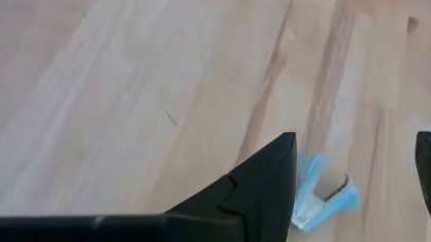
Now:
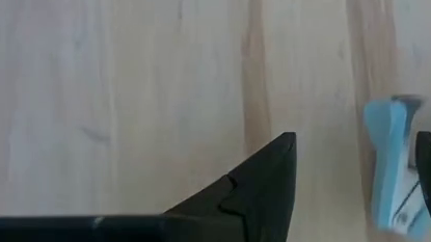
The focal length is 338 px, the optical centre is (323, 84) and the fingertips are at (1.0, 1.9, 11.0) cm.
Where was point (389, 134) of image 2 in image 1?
[309, 169]
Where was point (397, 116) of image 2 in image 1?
[316, 162]
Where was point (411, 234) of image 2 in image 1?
[305, 230]
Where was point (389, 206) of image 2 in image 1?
[296, 213]
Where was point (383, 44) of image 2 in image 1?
[321, 131]
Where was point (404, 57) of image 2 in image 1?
[329, 142]
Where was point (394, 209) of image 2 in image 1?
[298, 215]
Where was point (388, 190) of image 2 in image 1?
[298, 204]
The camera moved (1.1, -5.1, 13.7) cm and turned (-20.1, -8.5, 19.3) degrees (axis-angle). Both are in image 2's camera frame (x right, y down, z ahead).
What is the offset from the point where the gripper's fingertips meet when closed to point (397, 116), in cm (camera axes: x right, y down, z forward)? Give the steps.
In image 1: (316, 162)
Lens distortion: small
With the camera's turn undone = (316, 162) rotated by (20.1, 8.5, -19.3) degrees = (372, 34)
Disparity in y = 34 - 116 = -82 px
Pixels from centre = 34 - 84 = -50 px
Depth = (focal length * move down - pixels from centre * move ahead) / disparity = (338 * (-5.1) - (-50) * 13.7) / (-82) = (-1723.8 - (-685)) / (-82) = -1038.8 / (-82) = 12.7 cm
Right of the camera = (x - centre x) * depth / focal length = (397 - 323) * 12.7 / 338 = 2.8 cm
Down from the camera = (y - centre y) * depth / focal length = (116 - 84) * 12.7 / 338 = 1.2 cm
From the fingertips = (right, down, depth) - fingertips = (2.8, 1.2, 12.7) - (1.0, 1.9, 11.0) = (1.8, -0.7, 1.7) cm
Is that point where the fingertips would close? no
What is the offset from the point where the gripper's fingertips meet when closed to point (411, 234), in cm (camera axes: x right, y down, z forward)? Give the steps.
In image 1: (305, 230)
Lens distortion: small
With the camera's turn undone = (305, 230) rotated by (20.1, 8.5, -19.3) degrees = (381, 96)
Disparity in y = 96 - 234 = -138 px
Pixels from centre = 96 - 84 = 12 px
Depth = (focal length * move down - pixels from centre * move ahead) / disparity = (338 * (-5.1) - 12 * 13.7) / (-138) = (-1723.8 - 164.4) / (-138) = -1888.2 / (-138) = 13.7 cm
Right of the camera = (x - centre x) * depth / focal length = (411 - 323) * 13.7 / 338 = 3.6 cm
Down from the camera = (y - centre y) * depth / focal length = (234 - 84) * 13.7 / 338 = 6.1 cm
From the fingertips = (right, down, depth) - fingertips = (3.6, 6.1, 13.7) - (1.0, 1.9, 11.0) = (2.6, 4.2, 2.7) cm
Is that point where the fingertips would close? no
